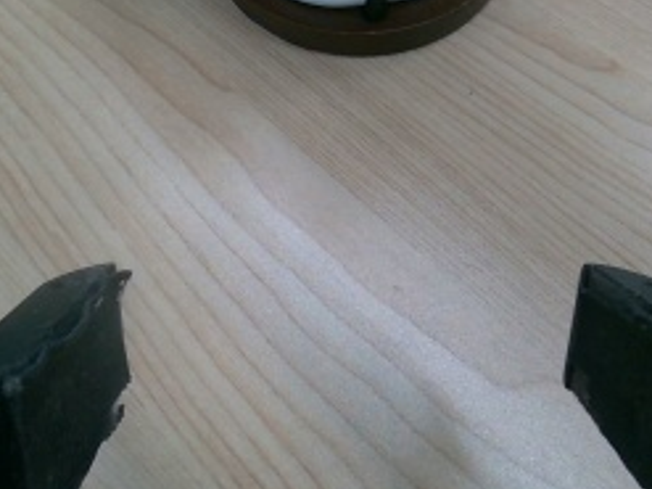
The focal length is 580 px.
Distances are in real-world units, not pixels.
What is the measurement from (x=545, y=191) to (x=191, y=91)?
118 mm

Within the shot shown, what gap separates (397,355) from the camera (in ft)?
0.516

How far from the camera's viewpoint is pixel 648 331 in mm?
79

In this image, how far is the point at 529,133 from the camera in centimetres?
18.5

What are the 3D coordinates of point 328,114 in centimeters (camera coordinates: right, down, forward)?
(0.1, -4.2, 18.9)

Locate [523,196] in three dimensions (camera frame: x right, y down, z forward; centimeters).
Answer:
(5.9, -1.4, 17.6)

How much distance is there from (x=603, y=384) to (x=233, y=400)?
95mm

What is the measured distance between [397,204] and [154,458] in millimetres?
99

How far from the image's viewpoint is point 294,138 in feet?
0.608

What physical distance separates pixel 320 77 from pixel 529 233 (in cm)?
8.4

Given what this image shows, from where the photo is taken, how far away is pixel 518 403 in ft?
0.499

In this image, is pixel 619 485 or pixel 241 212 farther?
pixel 241 212

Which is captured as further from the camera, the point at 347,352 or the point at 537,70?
the point at 537,70

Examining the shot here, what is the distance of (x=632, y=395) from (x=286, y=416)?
0.296 feet

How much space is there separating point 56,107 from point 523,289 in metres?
0.161

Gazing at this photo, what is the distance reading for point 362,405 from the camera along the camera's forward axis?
0.499ft

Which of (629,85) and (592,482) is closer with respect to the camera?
(592,482)

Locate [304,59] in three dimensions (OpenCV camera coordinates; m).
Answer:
(-0.007, -0.063, 0.198)

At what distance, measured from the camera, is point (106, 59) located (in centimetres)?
19.9

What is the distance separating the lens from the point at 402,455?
0.147m

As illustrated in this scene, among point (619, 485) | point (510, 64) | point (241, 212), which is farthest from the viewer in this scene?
point (510, 64)

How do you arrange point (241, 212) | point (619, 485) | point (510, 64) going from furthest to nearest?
point (510, 64) → point (241, 212) → point (619, 485)

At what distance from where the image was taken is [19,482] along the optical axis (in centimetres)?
6.2
